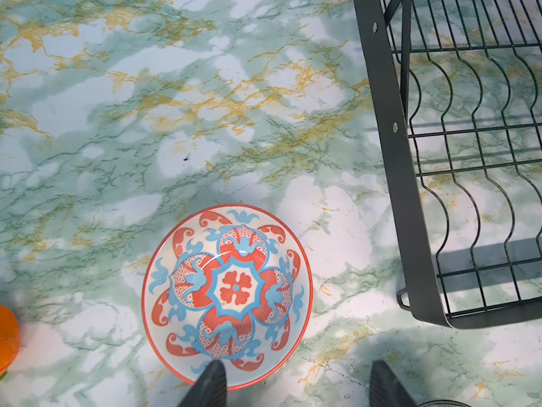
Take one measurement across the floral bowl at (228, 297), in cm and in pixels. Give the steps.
Real size ≈ 12.4 cm
Opposite edges: (143, 283), (311, 308)
Size in the image = √((311 - 143)² + (308 - 283)²) = 170 px
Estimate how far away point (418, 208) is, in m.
0.238
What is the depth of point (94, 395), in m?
0.247
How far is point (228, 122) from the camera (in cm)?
30.9
